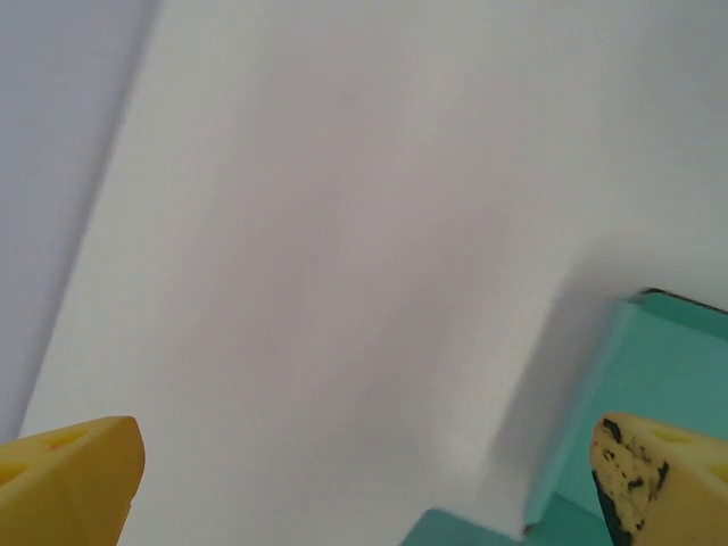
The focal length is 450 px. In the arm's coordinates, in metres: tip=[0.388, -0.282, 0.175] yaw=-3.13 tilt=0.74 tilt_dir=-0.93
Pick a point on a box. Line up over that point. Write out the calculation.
Box: pixel (637, 398)
Where the gripper would land: (517, 370)
Offset right in the picture ≈ 0.054 m
Offset up in the picture ≈ -0.012 m
Picture right, in the arm's axes = (cos(yaw), sin(yaw)) = (cos(-3.13), sin(-3.13)) = (-1.000, -0.012)
Picture up, in the arm's axes = (-sin(yaw), cos(yaw)) = (0.012, -1.000)
Move = offset right × picture right + offset up × picture up = 0.054 × (-1.000, -0.012) + (-0.012) × (0.012, -1.000) = (-0.054, 0.011) m
Goal = tip + move = (0.388, -0.282) + (-0.054, 0.011) = (0.334, -0.271) m
Distance to move = √((-0.054)² + 0.011²) = 0.055 m
Lined up already (within 0.02 m)? 0.055 ≥ 0.02, so no
